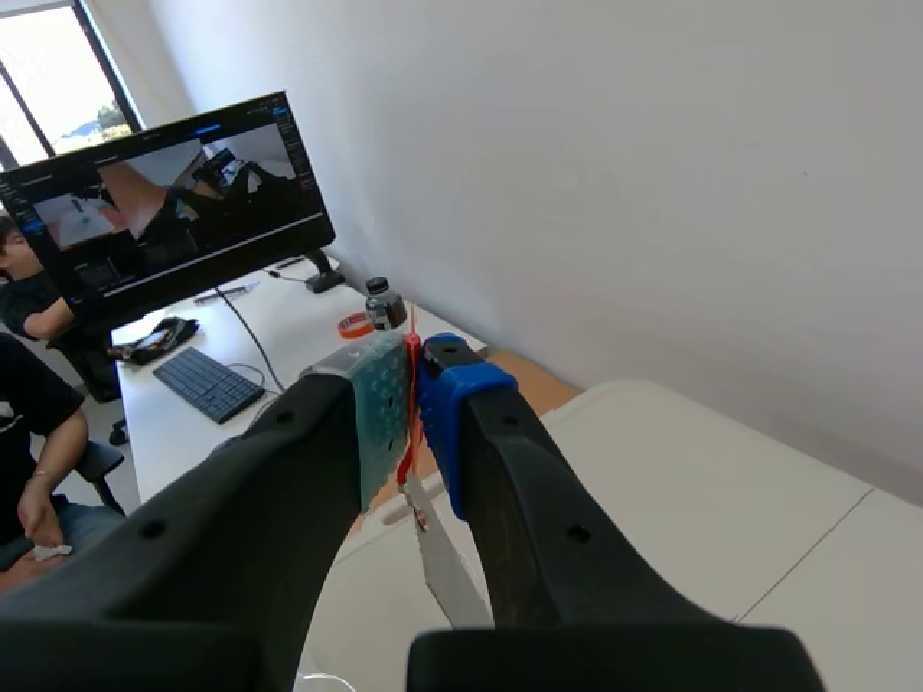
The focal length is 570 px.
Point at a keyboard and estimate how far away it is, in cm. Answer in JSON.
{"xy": [206, 382], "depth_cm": 127.2}
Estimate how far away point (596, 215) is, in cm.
78.1
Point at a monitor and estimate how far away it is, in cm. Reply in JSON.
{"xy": [152, 216], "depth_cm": 122.3}
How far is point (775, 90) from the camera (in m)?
0.52
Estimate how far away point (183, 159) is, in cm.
122.0
